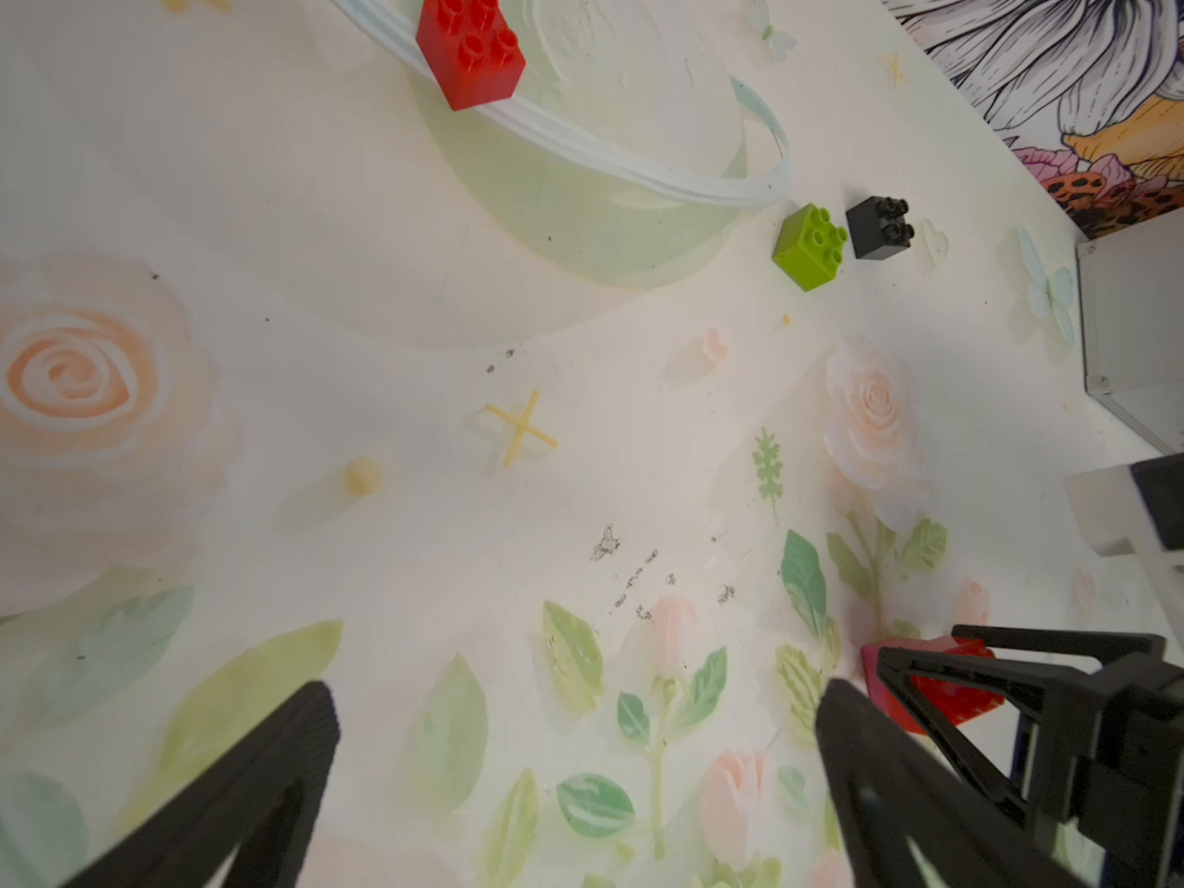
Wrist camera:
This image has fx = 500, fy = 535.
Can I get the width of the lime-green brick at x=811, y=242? around 4.1cm
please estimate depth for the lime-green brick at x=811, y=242 around 28.1cm
